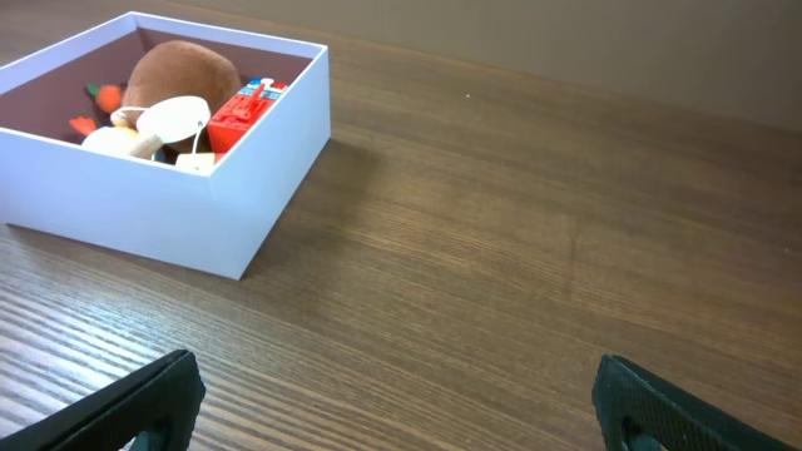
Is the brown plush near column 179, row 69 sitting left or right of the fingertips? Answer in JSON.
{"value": "left"}

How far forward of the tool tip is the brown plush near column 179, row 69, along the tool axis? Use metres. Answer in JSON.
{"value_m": 0.266}

